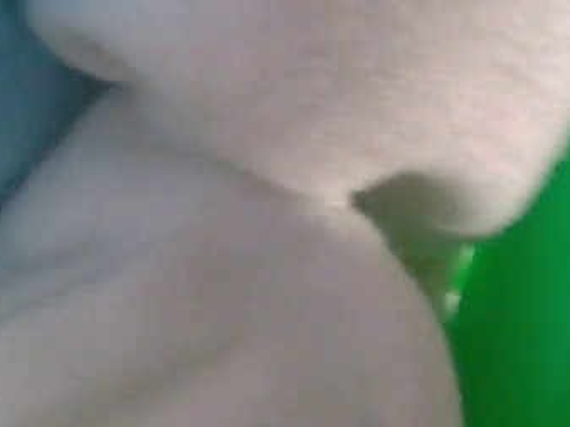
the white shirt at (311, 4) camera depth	0.071 m
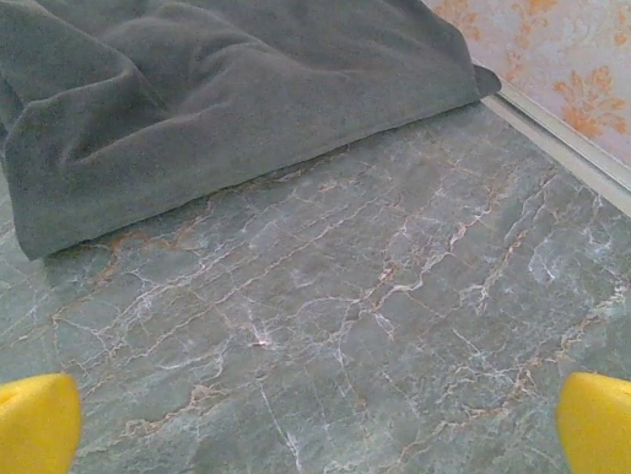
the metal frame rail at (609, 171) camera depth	0.241 m
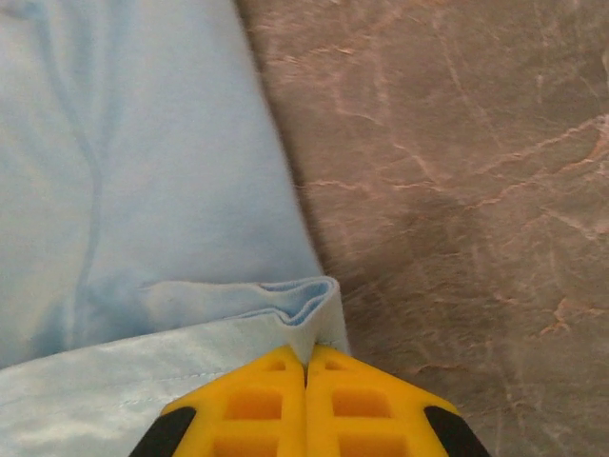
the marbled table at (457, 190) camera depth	0.124 m
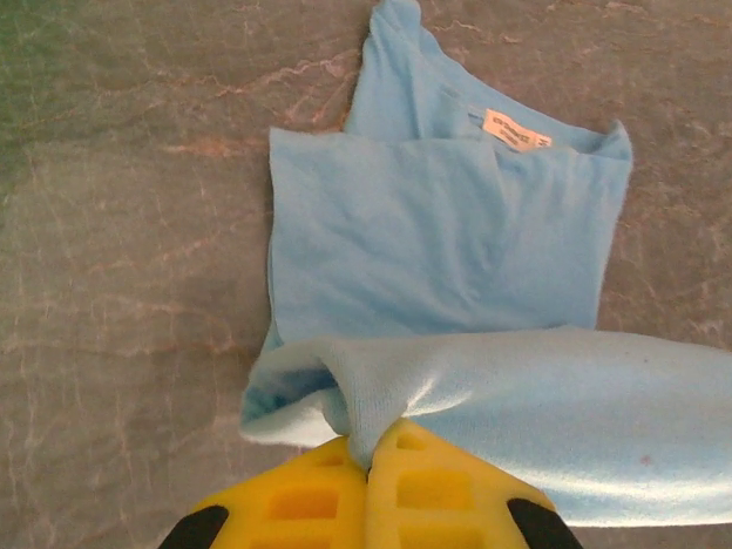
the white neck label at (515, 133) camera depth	0.293 m
